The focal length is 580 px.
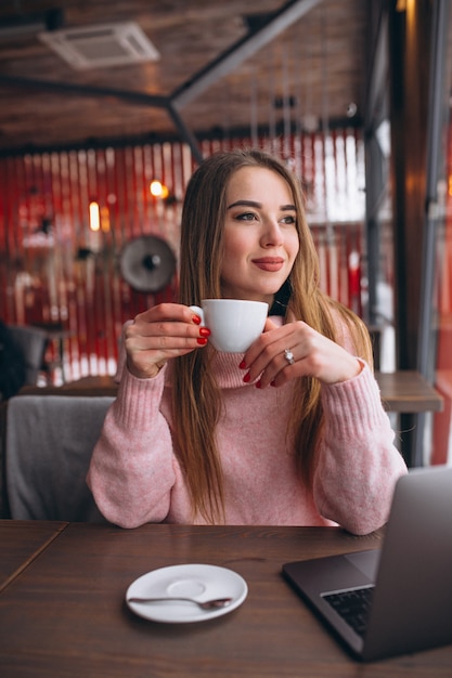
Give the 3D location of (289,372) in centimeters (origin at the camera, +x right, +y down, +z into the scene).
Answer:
(11, 6, 96)

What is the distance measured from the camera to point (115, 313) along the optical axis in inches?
305

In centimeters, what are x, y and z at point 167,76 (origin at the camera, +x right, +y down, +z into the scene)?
(-53, -240, 527)

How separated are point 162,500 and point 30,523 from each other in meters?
0.27

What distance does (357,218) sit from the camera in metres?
6.95

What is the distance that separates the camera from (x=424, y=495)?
0.60 meters

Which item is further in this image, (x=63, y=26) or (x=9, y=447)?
(x=63, y=26)

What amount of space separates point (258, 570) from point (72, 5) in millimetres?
4189

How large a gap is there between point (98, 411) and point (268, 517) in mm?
508

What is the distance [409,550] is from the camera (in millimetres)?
603

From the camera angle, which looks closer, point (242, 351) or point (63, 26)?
point (242, 351)

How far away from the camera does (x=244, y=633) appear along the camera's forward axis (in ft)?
2.25

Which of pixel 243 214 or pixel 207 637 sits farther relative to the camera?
pixel 243 214

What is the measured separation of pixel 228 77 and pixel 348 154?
2.18m

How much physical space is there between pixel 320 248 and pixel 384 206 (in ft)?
5.07

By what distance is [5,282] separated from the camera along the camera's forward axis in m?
8.07

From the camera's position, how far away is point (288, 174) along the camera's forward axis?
4.31 feet

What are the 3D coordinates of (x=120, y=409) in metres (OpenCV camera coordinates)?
(-0.20, 0.14, 1.12)

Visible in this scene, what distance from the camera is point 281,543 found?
95 centimetres

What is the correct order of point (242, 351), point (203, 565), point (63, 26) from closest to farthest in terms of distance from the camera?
point (203, 565)
point (242, 351)
point (63, 26)

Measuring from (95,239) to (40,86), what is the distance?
14.0ft

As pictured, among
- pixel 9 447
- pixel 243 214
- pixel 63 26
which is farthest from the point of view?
pixel 63 26

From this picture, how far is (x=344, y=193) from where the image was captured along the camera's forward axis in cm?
689
